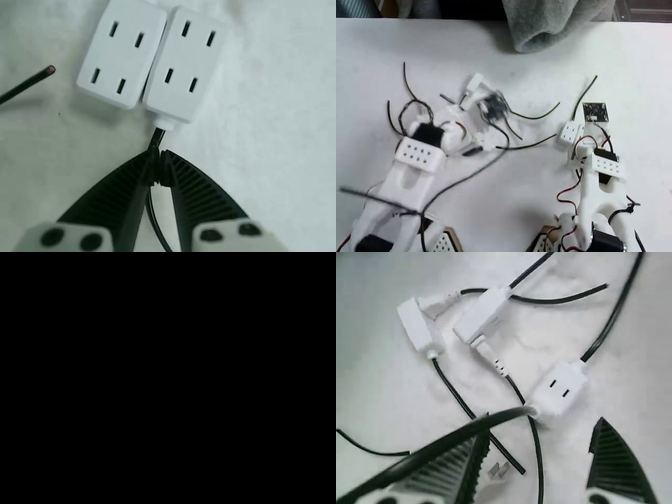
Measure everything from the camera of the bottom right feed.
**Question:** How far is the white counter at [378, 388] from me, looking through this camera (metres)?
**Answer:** I'd estimate 0.247 m.

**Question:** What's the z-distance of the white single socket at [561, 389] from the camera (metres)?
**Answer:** It's roughly 0.178 m from the lens.

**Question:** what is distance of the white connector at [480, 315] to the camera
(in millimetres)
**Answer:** 184 mm.

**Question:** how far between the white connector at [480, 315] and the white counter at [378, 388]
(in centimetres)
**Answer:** Around 14.0 cm, point to point.

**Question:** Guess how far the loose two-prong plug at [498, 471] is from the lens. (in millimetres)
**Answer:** Its depth is about 214 mm.

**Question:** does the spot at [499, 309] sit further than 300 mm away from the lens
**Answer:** nope

